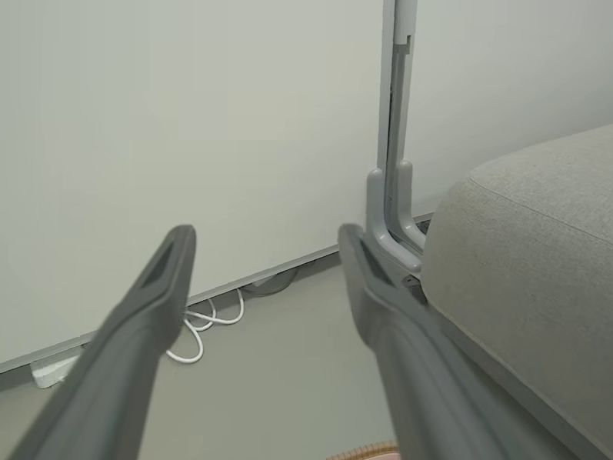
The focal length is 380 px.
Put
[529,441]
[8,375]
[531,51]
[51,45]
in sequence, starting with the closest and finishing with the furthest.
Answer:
[51,45]
[529,441]
[8,375]
[531,51]

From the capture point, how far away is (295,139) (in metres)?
0.697

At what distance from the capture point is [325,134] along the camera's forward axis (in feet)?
2.369

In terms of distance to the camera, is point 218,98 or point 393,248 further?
point 393,248

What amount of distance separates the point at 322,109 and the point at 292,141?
8.2cm

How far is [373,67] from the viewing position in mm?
706

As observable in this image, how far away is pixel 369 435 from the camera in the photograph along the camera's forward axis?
1.932 feet

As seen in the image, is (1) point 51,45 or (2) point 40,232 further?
(2) point 40,232

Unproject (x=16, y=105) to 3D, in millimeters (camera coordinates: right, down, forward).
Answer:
(-397, -170, 469)

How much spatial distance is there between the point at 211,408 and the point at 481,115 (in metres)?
0.851

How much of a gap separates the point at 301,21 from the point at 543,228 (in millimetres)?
469

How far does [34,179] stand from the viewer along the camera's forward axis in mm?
520

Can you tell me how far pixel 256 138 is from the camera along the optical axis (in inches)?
25.95

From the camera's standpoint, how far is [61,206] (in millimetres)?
555

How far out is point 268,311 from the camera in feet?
2.683

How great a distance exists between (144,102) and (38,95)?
14.3 centimetres

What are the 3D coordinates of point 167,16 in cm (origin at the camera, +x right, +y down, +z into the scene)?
(-19.9, -30.9, 50.6)

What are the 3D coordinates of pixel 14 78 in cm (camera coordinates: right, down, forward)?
(-39.1, -20.2, 45.3)

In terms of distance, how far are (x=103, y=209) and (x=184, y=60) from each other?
0.274 metres

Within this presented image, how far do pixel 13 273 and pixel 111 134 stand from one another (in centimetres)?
27.9

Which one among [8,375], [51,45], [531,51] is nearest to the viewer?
[51,45]

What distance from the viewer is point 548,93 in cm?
97.2

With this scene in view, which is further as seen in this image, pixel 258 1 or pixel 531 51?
pixel 531 51
